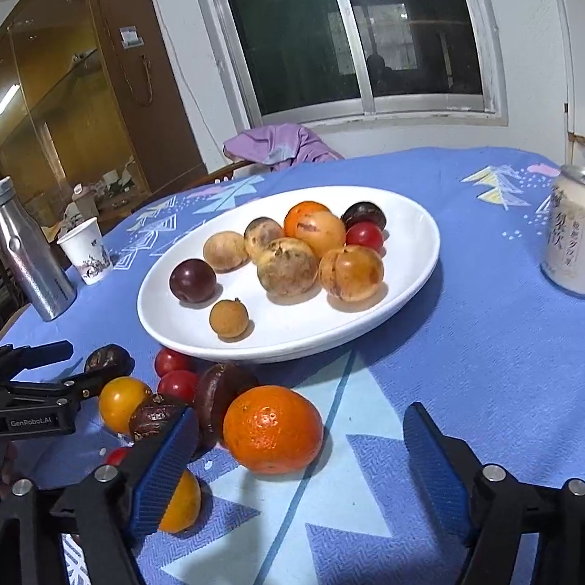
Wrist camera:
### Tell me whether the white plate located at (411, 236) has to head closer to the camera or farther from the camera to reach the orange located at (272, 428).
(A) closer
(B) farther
A

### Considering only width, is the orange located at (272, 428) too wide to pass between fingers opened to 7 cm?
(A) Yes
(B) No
B

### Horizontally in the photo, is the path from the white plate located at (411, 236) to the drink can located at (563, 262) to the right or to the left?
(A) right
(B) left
A

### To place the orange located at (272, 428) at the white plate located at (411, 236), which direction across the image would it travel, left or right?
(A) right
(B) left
A

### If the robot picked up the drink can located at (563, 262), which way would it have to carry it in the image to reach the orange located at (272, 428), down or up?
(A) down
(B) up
A

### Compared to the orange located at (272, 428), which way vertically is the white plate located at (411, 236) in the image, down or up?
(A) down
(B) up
B

